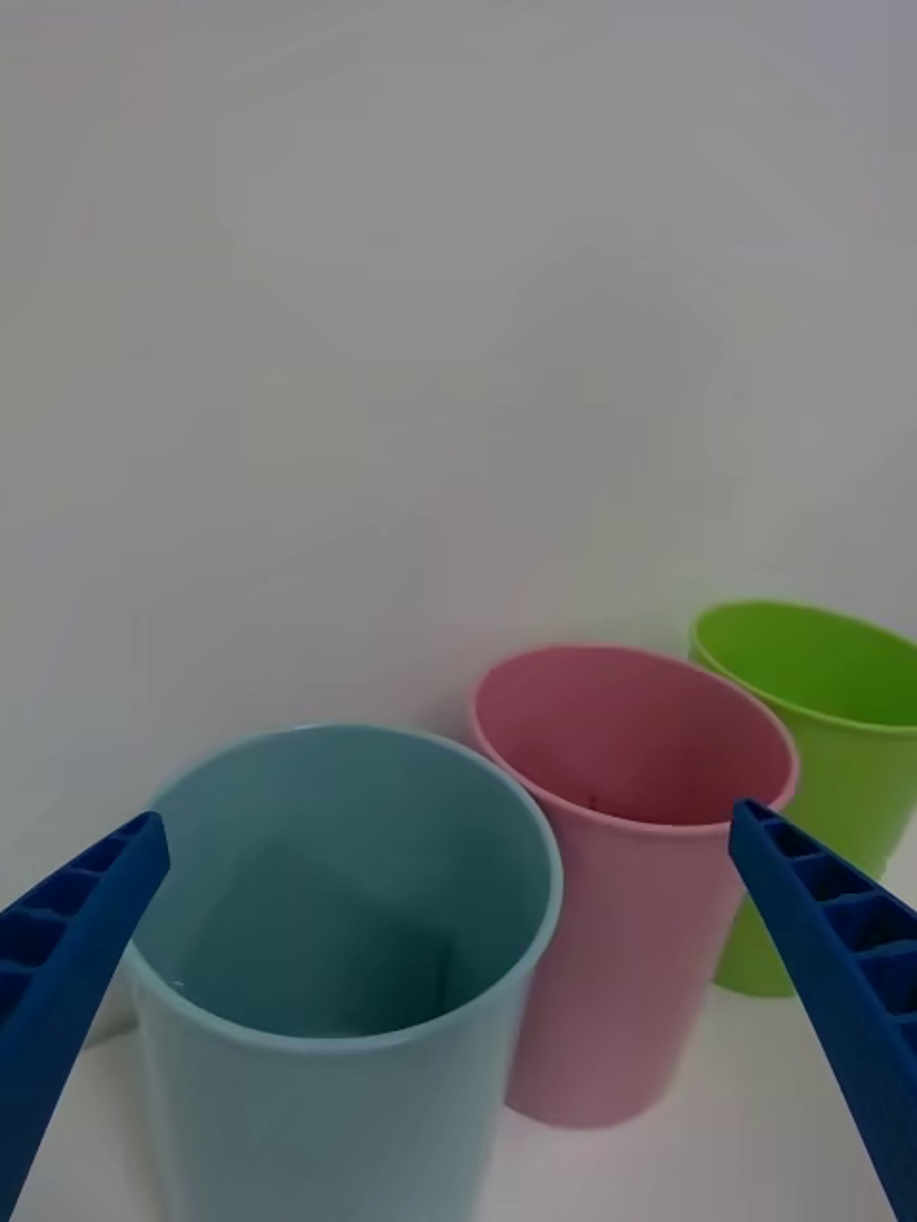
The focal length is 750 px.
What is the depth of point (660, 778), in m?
0.47
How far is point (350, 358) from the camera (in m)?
0.36
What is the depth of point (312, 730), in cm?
35.1
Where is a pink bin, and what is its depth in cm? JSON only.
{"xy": [639, 783], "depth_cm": 47.7}
